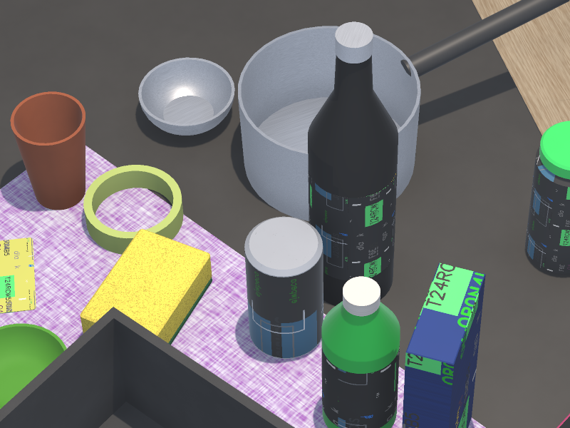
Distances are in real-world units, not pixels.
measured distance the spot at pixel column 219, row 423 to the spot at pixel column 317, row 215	21cm
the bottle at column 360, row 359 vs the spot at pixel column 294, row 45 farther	the spot at pixel column 294, row 45
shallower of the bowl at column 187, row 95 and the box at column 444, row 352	the box
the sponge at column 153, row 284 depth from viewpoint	161cm
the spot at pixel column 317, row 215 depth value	157cm
